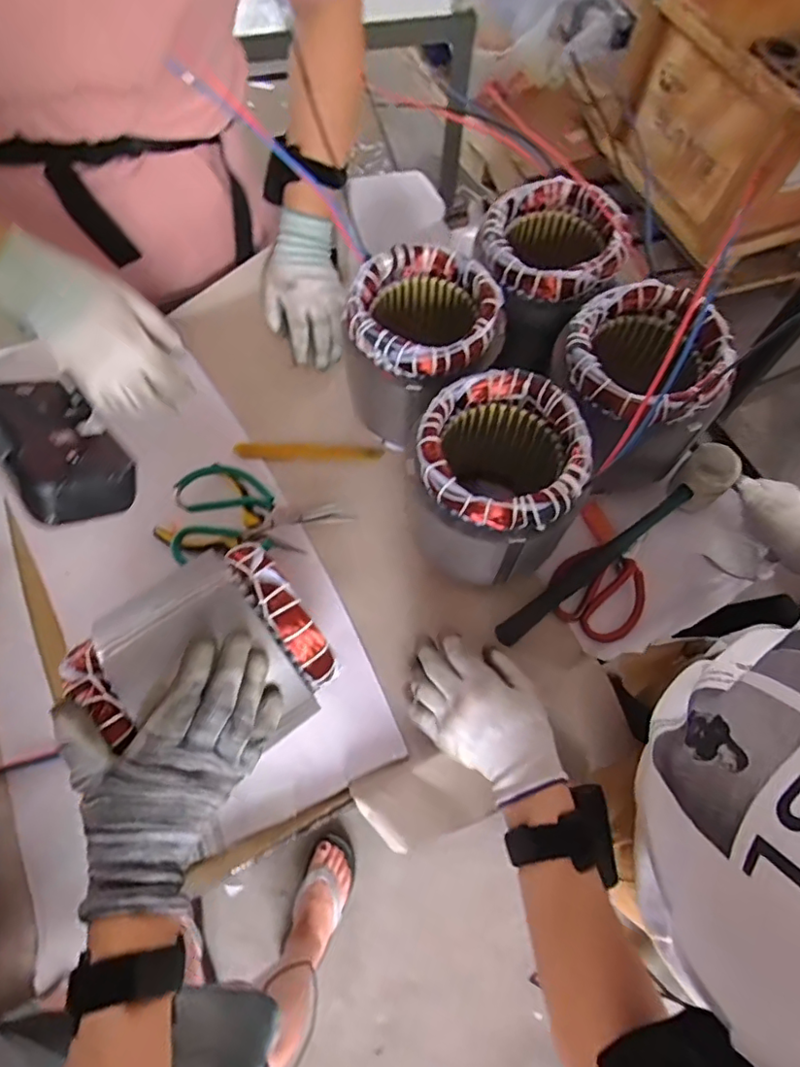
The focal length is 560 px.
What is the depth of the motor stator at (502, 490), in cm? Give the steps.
Edges: (499, 370), (499, 584)
Physical size ≈ 19.6 cm
Size in the image = 584 - 370 = 214 px
Distance from the camera = focal length * physical size / size in the image = 560 * 19.6 / 214 = 51.3 cm
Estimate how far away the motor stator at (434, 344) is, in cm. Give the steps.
Edges: (404, 245), (404, 450)
Physical size ≈ 20.9 cm
Size in the image = 450 - 245 = 205 px
Distance from the camera = focal length * physical size / size in the image = 560 * 20.9 / 205 = 57.1 cm
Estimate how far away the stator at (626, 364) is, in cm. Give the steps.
Edges: (643, 280), (643, 486)
Physical size ≈ 19.9 cm
Size in the image = 486 - 280 = 206 px
Distance from the camera = focal length * physical size / size in the image = 560 * 19.9 / 206 = 54.1 cm
